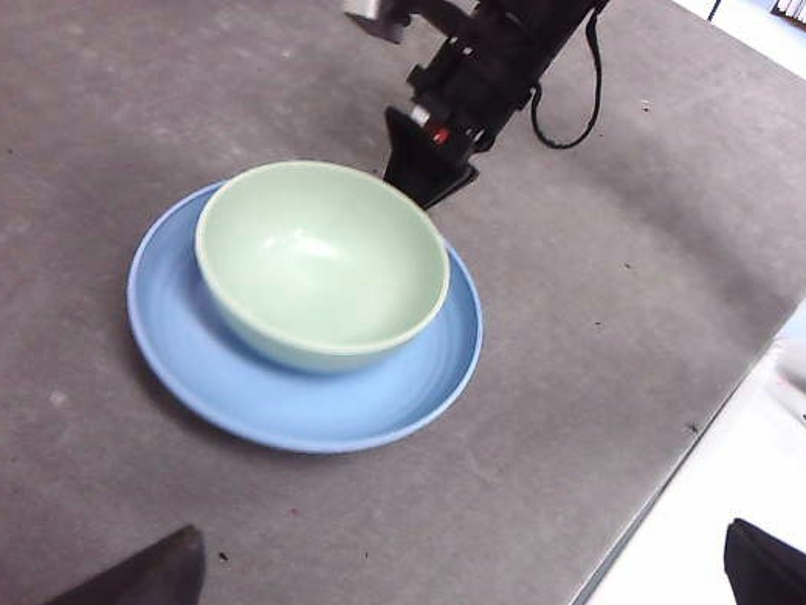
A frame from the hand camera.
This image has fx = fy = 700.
The left/right displacement of the green bowl @ 323,264 relative to the tool tip is 96mm left.
The left/right displacement of the blue plate @ 272,404 relative to the tool tip is 114mm left.
The axial distance from the jaws to the green bowl @ 323,264 is 353mm.
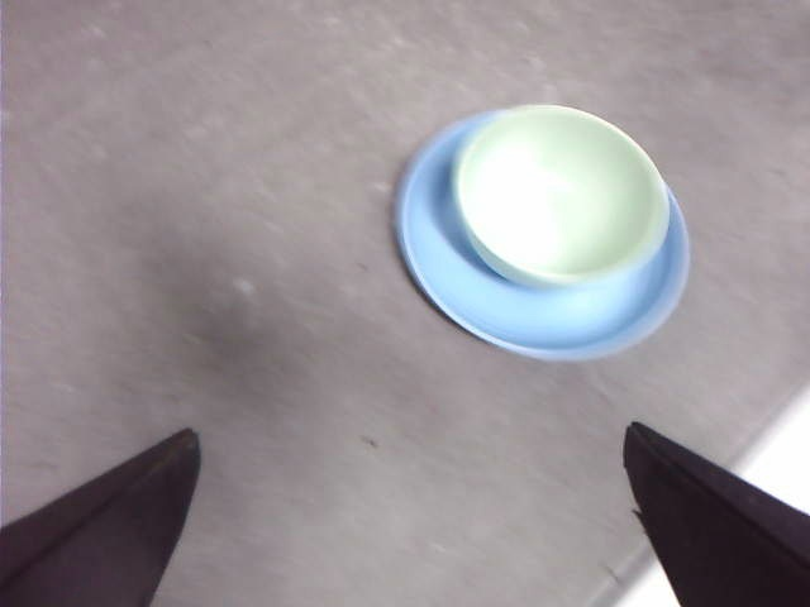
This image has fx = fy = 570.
The left/right displacement of the blue plate @ 595,319 relative to the tool tip is 121mm right.
The left/right displacement of the green bowl @ 561,196 relative to the tool tip is 108mm right.
The axial distance from the jaws to the blue plate @ 595,319 is 257mm.
